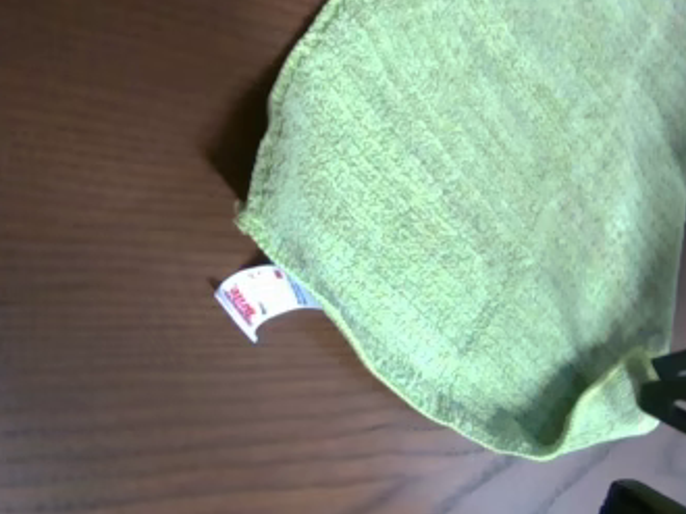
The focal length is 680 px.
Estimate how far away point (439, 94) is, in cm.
26.9
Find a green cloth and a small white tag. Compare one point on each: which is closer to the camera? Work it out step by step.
Green cloth: at (468, 196), depth: about 28.6 cm
Small white tag: at (260, 294), depth: about 23.1 cm
Comparison: 23.1 < 28.6
Closer: small white tag
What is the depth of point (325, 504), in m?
0.263
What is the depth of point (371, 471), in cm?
27.5
